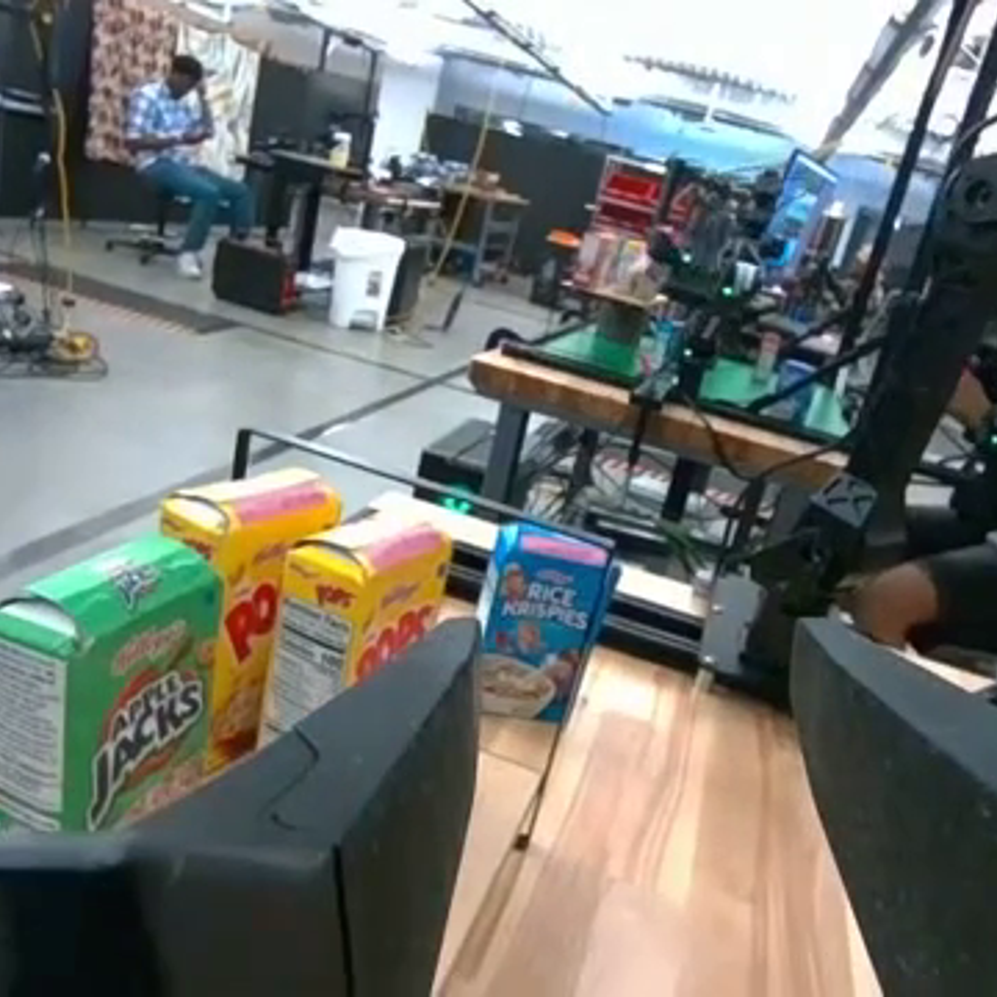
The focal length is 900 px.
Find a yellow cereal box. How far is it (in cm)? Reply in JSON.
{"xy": [239, 522], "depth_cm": 38.0}
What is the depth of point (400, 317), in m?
5.678
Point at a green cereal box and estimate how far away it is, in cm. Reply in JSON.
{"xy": [92, 688], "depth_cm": 28.8}
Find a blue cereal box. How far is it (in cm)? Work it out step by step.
Pixel: (552, 571)
Edge pixels: (479, 610), (593, 643)
Size in the image = √((593 - 479)² + (643 - 610)²) = 119 px
Real size ≈ 7.7 cm
Distance from the camera = focal length · real size / size in the image = 900 · 7.7 / 119 = 58.2 cm
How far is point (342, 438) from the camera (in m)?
3.724
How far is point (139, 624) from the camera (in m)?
0.303
